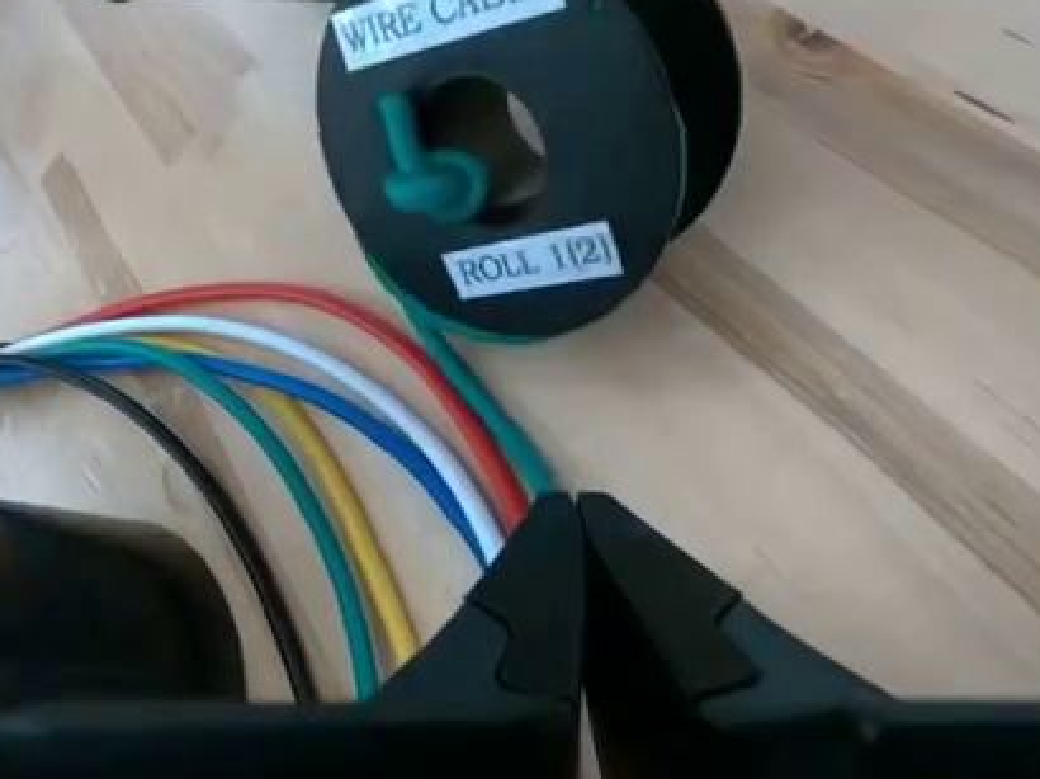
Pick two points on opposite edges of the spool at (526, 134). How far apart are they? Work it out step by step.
True size ≈ 7.2 cm
Edge pixels: (320, 134), (736, 134)
Size in pixels = 736 - 320 = 416 px
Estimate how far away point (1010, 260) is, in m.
0.13
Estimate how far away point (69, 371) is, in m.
0.24
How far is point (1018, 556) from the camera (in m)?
0.12
